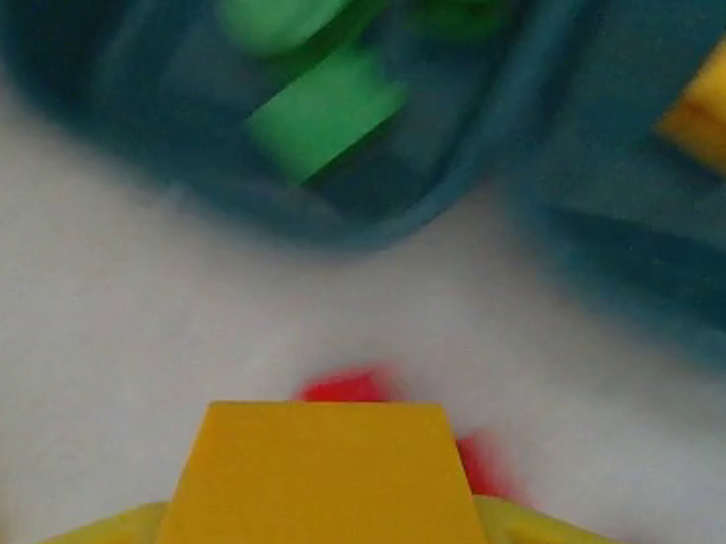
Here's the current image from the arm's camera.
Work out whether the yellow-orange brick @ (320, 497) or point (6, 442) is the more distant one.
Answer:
Point (6, 442) is farther.
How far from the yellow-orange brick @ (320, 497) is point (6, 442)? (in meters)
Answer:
Roughly 0.232m in a straight line.
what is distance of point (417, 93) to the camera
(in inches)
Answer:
It's 11.1in away.
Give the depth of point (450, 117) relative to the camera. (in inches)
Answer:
11.0in, roughly.
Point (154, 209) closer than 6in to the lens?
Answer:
No.
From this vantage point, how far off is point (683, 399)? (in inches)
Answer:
The depth is 10.3in.
